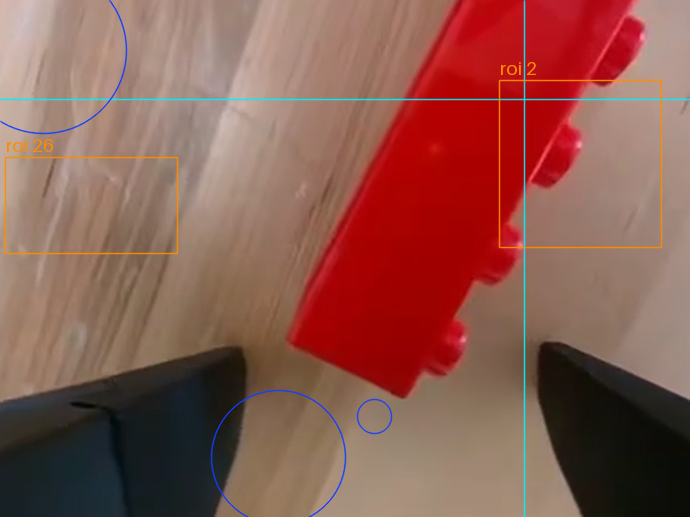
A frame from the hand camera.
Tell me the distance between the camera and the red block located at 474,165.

8.0cm.

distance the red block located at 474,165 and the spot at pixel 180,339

6.3cm.

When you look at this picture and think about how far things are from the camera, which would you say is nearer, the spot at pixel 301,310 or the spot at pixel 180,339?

The spot at pixel 301,310.

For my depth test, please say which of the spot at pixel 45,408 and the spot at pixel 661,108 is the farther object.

The spot at pixel 661,108.

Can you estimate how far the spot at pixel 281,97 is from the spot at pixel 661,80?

6.8cm.

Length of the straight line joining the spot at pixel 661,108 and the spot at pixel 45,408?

10.9cm.

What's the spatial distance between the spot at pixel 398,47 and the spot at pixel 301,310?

5.0cm.

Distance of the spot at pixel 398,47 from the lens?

10.0cm.

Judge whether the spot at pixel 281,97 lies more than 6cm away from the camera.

Yes.

